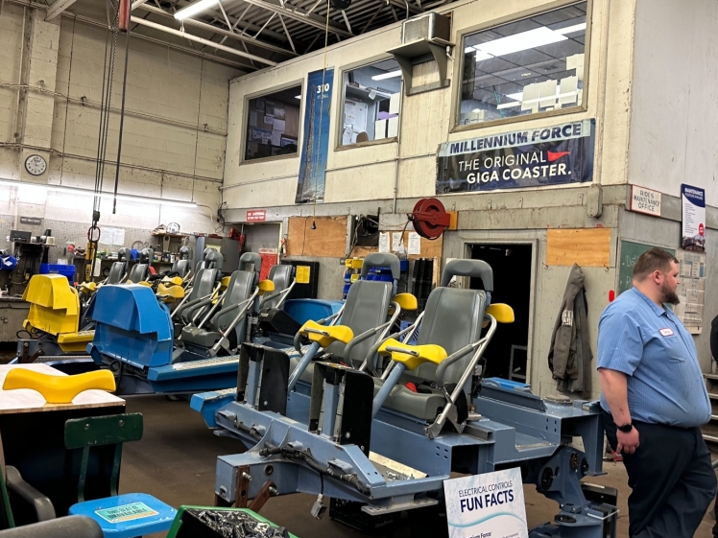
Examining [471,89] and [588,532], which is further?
[471,89]

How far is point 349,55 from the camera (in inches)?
374

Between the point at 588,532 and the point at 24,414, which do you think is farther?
the point at 588,532

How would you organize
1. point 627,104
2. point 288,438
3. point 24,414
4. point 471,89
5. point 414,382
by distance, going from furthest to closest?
point 471,89 > point 627,104 > point 414,382 > point 288,438 > point 24,414

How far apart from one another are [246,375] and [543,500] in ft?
7.73

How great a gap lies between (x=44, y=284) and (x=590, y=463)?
15.9 feet

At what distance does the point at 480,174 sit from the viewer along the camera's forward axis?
759 cm

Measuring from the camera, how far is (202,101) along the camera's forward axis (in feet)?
37.8

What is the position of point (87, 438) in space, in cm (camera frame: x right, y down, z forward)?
(-98, 62, 230)

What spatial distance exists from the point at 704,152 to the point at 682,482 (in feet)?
17.0

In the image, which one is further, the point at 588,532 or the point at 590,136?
the point at 590,136

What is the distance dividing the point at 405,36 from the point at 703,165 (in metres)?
3.72

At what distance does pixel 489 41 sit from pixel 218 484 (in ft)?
21.9

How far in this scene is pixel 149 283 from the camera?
27.2 feet

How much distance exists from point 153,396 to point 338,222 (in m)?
3.75

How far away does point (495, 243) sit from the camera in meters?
7.43

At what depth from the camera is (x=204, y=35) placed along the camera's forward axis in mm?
11267

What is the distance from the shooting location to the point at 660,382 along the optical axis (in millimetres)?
3118

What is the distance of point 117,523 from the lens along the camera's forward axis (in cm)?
204

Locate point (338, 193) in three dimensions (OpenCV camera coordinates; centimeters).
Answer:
(-31, -112, 950)

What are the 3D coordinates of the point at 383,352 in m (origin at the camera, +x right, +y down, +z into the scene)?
(0.12, 0.44, 3.46)

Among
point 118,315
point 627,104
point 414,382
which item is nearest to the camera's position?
point 414,382

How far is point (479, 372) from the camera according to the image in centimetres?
355
